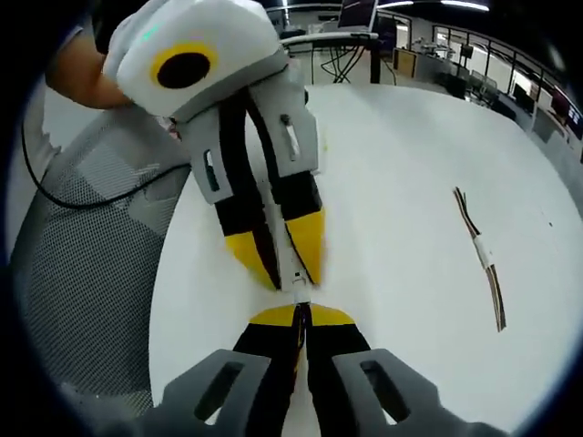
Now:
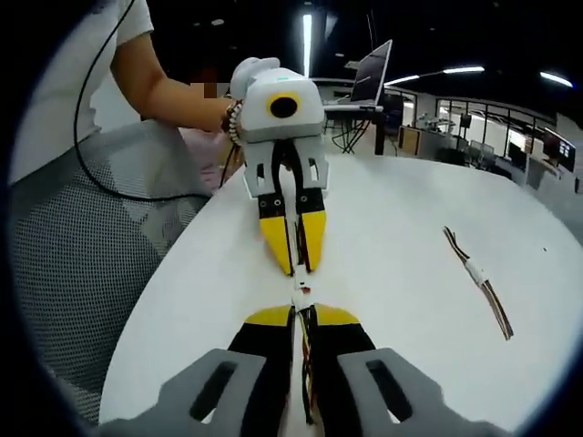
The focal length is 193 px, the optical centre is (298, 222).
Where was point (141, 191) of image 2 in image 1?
[120, 188]
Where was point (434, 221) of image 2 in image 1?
[439, 176]
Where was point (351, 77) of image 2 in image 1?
[336, 2]
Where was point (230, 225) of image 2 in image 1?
hidden
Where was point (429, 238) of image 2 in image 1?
[434, 200]
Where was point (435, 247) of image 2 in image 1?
[440, 212]
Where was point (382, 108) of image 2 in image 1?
[377, 35]
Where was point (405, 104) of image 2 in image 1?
[399, 27]
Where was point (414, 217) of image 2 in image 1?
[419, 169]
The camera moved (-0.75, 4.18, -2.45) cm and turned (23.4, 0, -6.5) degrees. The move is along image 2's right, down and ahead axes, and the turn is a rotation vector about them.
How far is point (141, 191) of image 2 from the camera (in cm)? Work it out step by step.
In image 1: (120, 188)
Lens distortion: too large to triangulate
Depth by eye: about 19.1 cm
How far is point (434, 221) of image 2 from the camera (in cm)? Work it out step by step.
In image 1: (439, 176)
Lens distortion: too large to triangulate
Depth by eye: about 21.2 cm
